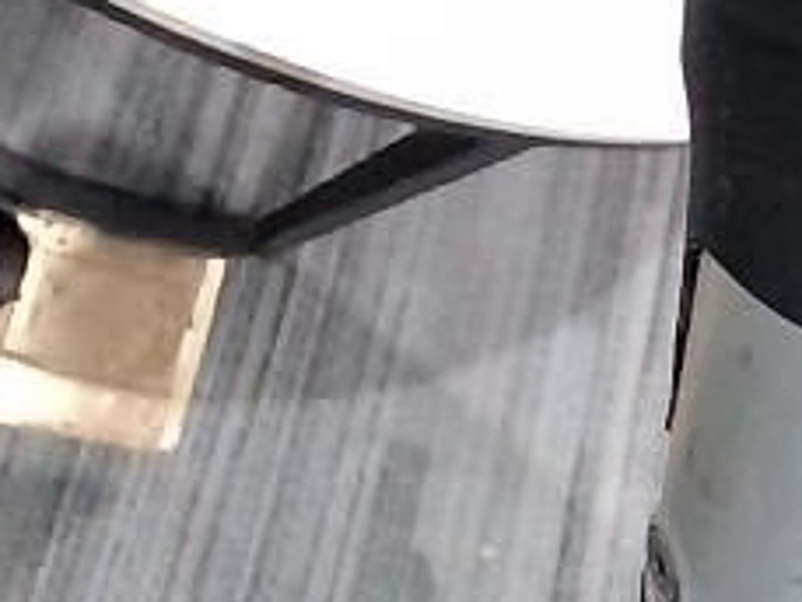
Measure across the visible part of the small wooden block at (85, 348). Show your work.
Actual span ≈ 11.1 cm
Opposite edges: (64, 432), (115, 239)
Span in the image = sqrt((115 - 64)^2 + (432 - 239)^2) = 200 px
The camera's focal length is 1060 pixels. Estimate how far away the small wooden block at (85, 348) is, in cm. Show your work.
Distance from the camera = focal length * actual span / span in the image = 1060 * 11.1 / 200 = 58.8 cm
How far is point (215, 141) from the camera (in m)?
0.658
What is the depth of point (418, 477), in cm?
68.0
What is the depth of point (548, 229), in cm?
75.3
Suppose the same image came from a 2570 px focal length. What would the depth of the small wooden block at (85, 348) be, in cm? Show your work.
Distance from the camera = focal length * actual span / span in the image = 2570 * 11.1 / 200 = 142.6 cm
